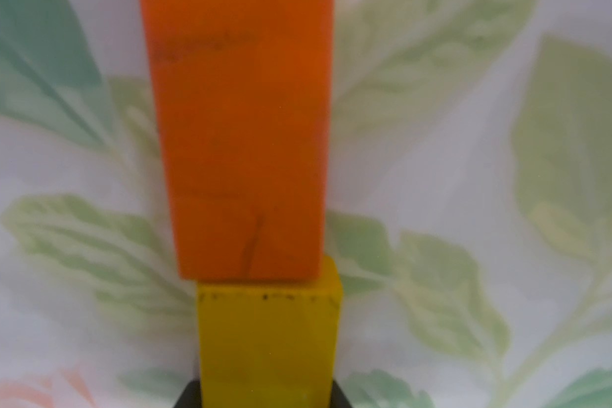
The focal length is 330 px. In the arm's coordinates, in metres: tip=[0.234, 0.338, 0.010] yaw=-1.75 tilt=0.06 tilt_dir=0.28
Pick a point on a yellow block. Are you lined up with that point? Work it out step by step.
Yellow block: pixel (268, 355)
Where the gripper would land: (265, 385)
Offset right in the image: about 0.001 m
Offset up in the image: about 0.026 m
Image right, in the arm's axes = (cos(yaw), sin(yaw)) = (cos(-1.75), sin(-1.75)) = (-0.178, -0.984)
Image up, in the arm's axes = (-sin(yaw), cos(yaw)) = (0.984, -0.178)
Move = offset right * image right + offset up * image up = 0.001 * (-0.178, -0.984) + 0.026 * (0.984, -0.178) = (0.025, -0.006) m
Target = tip + move = (0.234, 0.338) + (0.025, -0.006) = (0.259, 0.332) m
Length of the move = sqrt(0.025^2 + (-0.006)^2) = 0.026 m
Lined up (within 0.02 m)? 0.026 >= 0.02, so no
